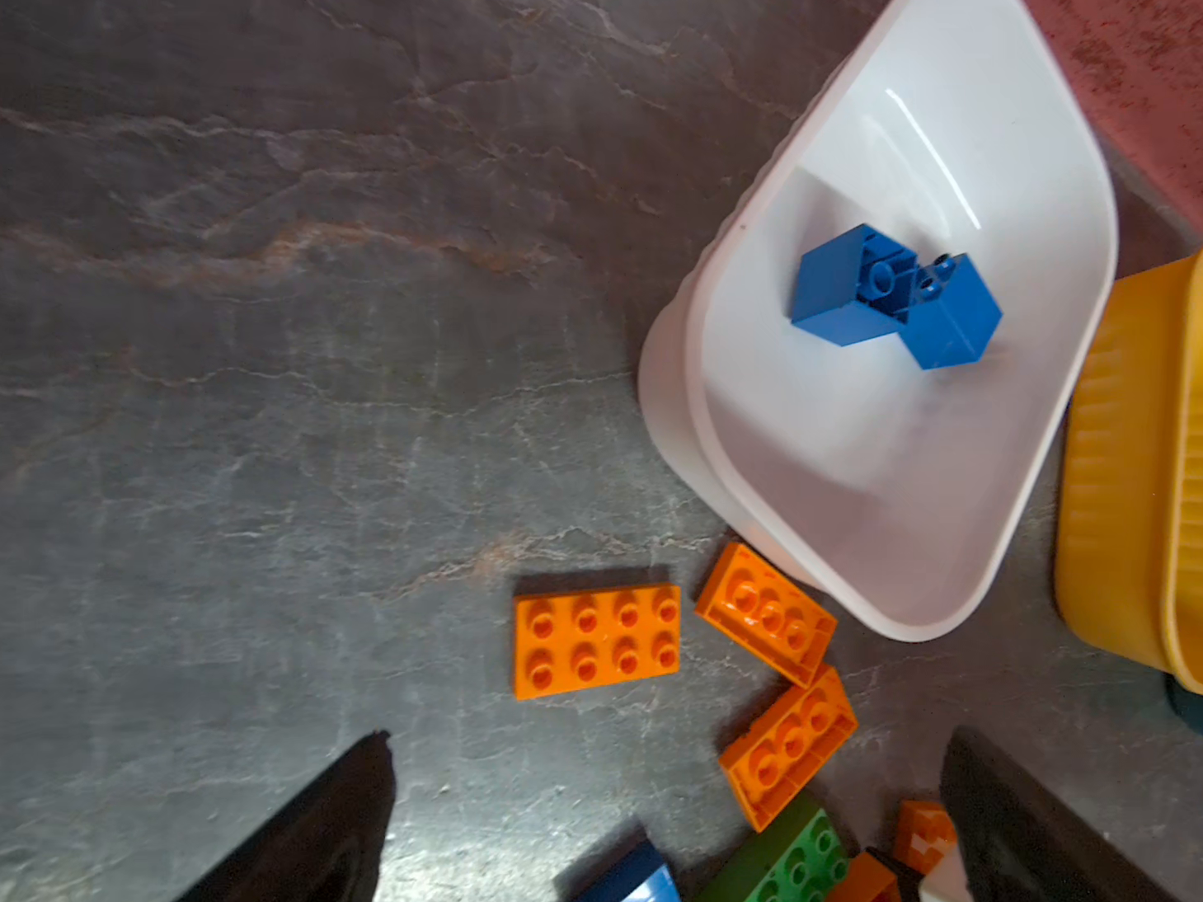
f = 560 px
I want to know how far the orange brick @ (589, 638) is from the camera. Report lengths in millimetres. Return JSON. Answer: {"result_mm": 202}
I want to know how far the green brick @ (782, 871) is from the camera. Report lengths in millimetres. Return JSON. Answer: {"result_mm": 228}
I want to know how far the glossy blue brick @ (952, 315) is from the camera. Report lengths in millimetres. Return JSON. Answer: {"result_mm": 262}
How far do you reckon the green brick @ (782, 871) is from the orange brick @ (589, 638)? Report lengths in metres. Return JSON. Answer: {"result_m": 0.127}
